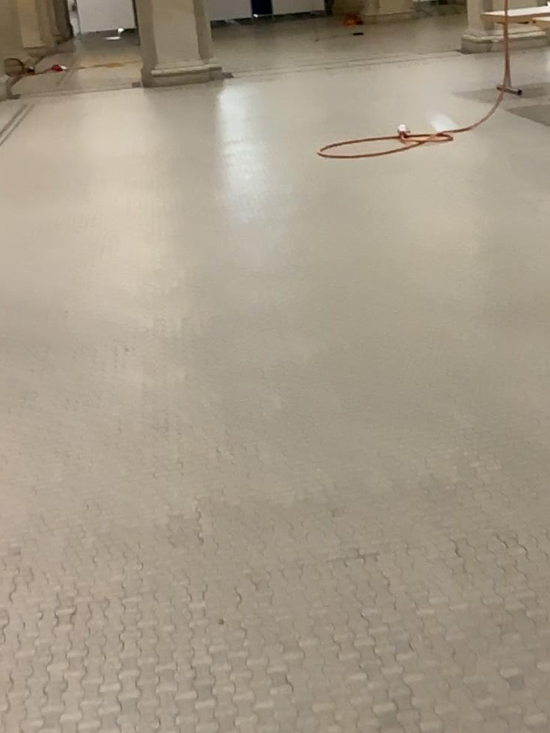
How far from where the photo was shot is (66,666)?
277 centimetres

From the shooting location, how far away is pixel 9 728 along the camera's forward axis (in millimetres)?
2579

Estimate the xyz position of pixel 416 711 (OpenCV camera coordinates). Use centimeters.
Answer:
(28, 68, 247)

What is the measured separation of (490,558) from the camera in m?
2.99

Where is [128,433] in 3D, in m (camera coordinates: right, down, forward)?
(-0.47, 0.21, 3.98)

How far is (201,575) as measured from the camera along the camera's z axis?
10.1ft

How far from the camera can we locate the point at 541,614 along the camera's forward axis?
8.97 ft

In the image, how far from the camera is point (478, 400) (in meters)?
3.93

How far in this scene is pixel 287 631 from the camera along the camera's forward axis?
9.17 ft

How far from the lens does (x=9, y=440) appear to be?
160 inches

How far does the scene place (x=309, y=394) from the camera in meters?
4.12

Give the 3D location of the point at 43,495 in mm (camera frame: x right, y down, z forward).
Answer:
(-669, 371, 3613)
